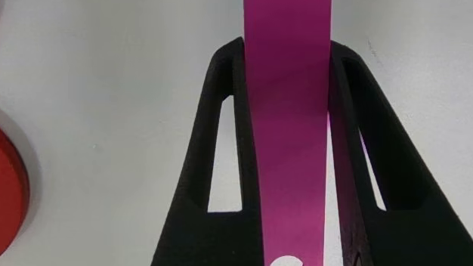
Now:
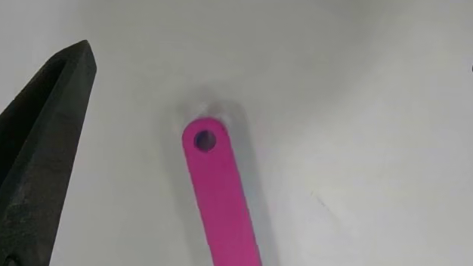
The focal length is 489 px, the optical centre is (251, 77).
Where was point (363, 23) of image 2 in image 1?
out of view
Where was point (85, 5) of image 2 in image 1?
out of view
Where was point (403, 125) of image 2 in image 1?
out of view
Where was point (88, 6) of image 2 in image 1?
out of view
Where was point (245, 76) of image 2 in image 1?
out of view
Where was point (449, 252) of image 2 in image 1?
out of view
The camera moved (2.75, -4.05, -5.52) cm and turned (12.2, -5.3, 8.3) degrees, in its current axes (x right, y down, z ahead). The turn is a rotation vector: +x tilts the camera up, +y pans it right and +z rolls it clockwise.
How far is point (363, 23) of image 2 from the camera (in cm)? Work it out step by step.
In image 1: out of view, so can't triangulate
Depth by eye ≈ 21.3 cm
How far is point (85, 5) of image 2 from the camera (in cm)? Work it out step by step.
In image 1: out of view, so can't triangulate
Depth by eye ≈ 21.2 cm
